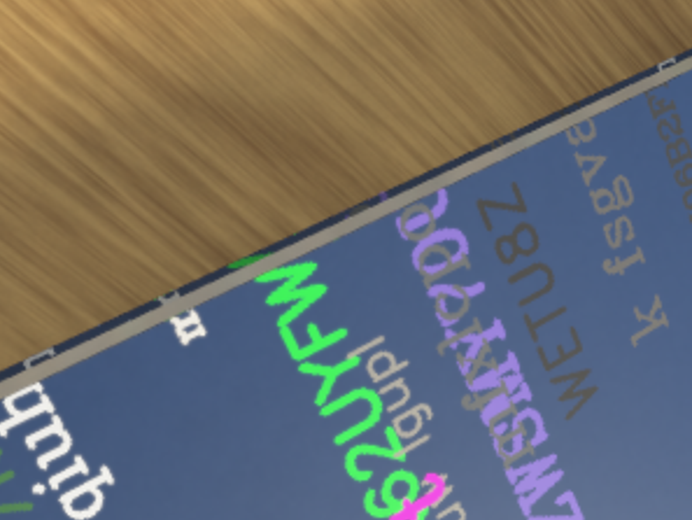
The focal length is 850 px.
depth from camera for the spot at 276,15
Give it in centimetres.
Maybe 15.1 cm.

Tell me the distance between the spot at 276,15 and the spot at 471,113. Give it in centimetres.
Around 4.0 cm.

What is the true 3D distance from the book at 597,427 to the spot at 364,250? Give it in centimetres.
That's roughly 5.0 cm.

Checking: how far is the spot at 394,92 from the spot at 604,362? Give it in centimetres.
They're about 6.2 cm apart.

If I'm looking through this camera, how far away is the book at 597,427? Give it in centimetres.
It's roughly 13.8 cm from the lens.

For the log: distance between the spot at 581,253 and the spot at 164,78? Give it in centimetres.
Looks like 7.5 cm.

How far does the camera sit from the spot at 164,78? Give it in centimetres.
Somewhere near 14.7 cm.

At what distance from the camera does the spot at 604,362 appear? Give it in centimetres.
About 13.8 cm from the camera.

